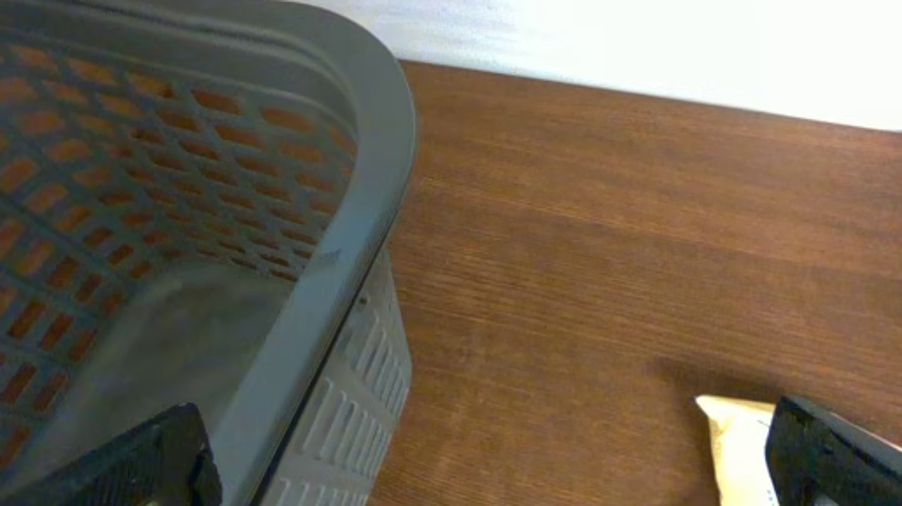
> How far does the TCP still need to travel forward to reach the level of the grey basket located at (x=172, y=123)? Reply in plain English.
About 215 millimetres, forward only.
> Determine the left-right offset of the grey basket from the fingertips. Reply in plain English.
My estimate is 164 millimetres to the left.
